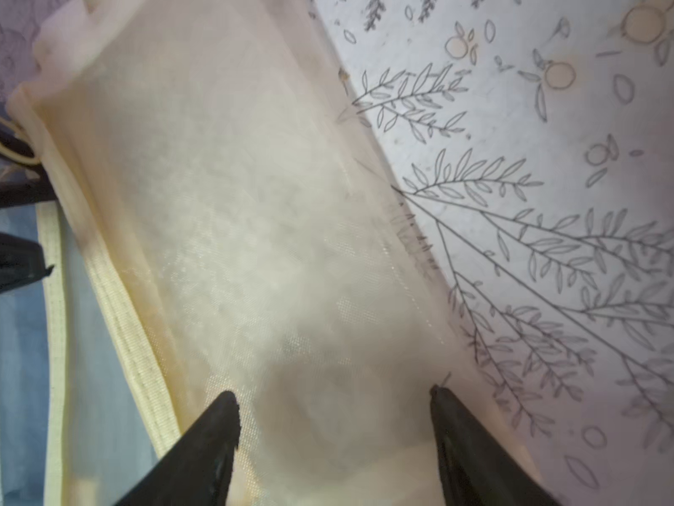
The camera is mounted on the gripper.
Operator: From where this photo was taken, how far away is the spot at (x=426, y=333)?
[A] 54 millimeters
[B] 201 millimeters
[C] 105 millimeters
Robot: [C] 105 millimeters
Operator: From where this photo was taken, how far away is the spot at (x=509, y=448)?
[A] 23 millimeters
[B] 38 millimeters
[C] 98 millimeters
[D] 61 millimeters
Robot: [C] 98 millimeters
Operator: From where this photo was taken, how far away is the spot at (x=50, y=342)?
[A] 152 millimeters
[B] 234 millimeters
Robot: [A] 152 millimeters
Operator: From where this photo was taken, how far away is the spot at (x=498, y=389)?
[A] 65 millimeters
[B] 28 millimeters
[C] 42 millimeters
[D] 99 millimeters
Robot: [D] 99 millimeters
